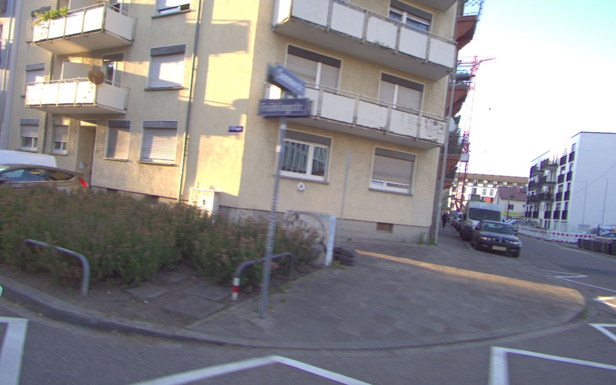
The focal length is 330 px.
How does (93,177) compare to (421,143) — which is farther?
(93,177)

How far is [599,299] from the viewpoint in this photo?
7866mm

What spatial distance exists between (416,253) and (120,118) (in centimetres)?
1301

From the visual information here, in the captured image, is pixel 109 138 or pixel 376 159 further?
pixel 109 138

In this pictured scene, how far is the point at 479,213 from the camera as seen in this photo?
20591mm

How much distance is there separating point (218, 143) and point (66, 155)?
371 inches

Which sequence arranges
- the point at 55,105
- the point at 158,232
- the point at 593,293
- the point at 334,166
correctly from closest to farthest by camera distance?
the point at 158,232
the point at 593,293
the point at 334,166
the point at 55,105

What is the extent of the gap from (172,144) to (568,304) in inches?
503

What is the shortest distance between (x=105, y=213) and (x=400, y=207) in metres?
10.5

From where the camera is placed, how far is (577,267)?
44.2ft

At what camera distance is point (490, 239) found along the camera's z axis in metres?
14.3

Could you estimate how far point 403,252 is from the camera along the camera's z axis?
1081cm

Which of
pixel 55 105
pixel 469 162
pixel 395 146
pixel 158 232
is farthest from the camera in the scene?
pixel 469 162

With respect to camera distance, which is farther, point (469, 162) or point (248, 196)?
point (469, 162)

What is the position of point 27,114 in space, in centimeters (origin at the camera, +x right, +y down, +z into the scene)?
(-1477, -393, 1755)

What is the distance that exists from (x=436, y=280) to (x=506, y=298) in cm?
134

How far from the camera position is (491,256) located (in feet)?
43.9

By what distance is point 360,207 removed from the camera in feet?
41.8

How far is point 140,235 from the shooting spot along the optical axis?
4.95m

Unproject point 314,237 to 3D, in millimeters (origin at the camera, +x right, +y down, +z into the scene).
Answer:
(137, 928, 7049)

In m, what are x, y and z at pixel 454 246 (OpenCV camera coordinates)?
(7.02, 2.48, 15.63)

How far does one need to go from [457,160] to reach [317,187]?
8.97m

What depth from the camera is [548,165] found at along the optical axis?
56.6m
